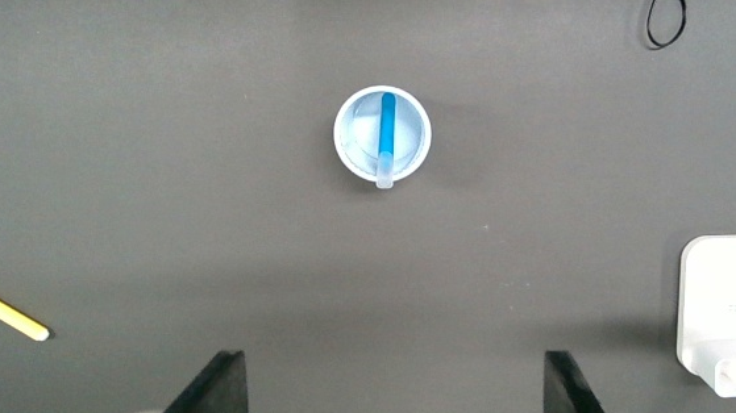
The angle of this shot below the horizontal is 76°.
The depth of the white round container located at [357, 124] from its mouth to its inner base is 90 mm.
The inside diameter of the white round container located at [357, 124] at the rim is 82 mm.
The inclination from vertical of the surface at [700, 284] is 88°.
